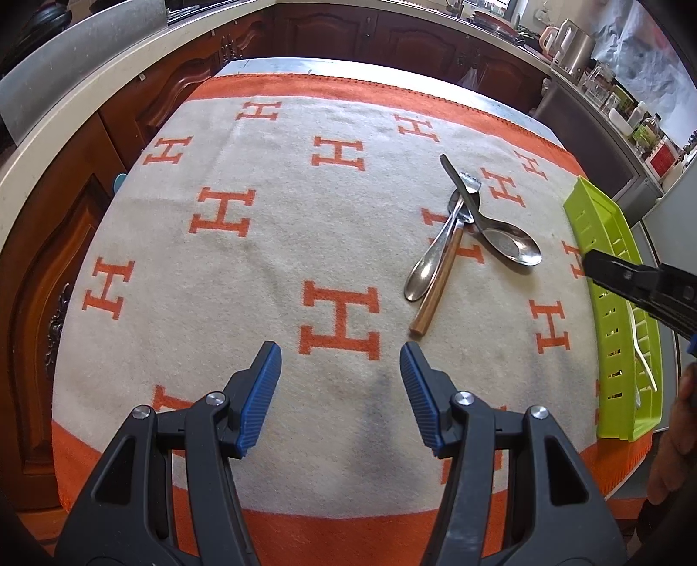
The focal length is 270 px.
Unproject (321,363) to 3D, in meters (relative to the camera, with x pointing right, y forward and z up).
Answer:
(-0.011, 0.142, -0.050)

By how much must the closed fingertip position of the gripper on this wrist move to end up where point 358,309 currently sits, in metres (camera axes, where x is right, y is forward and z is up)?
(0.011, 0.028, 0.013)

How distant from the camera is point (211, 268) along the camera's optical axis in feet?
0.521

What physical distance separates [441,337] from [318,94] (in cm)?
29.7

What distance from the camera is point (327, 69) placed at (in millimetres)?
328

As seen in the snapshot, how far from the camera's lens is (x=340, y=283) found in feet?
0.540

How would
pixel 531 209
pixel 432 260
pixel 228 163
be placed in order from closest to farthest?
pixel 432 260, pixel 228 163, pixel 531 209

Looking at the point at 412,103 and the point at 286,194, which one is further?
the point at 412,103

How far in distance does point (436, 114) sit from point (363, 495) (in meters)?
0.389

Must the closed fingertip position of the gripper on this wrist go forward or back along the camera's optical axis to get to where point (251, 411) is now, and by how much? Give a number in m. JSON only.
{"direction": "back", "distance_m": 0.055}

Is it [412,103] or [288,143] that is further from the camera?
[412,103]

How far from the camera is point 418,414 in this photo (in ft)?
0.282

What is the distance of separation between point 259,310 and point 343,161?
14.3 cm

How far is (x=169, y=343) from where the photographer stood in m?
0.134

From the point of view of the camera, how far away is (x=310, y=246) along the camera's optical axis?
17.4 cm

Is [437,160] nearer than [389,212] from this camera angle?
No

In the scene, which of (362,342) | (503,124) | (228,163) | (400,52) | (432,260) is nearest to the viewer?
(362,342)

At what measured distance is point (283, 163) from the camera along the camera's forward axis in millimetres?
208

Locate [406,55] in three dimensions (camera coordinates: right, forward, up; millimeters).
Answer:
(239, 715, 798)

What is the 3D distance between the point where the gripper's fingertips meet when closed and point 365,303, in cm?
3.8

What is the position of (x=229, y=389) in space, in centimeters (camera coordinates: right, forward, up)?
(-3.9, 8.2, -4.1)

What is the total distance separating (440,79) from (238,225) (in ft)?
3.433

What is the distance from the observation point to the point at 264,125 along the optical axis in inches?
9.16

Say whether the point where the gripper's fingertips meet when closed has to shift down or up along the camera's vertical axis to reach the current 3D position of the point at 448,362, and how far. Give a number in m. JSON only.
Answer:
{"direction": "down", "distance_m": 0.020}

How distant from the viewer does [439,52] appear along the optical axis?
0.682 metres

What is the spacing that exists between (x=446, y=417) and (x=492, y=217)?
0.199m

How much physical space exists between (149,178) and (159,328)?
0.148 meters
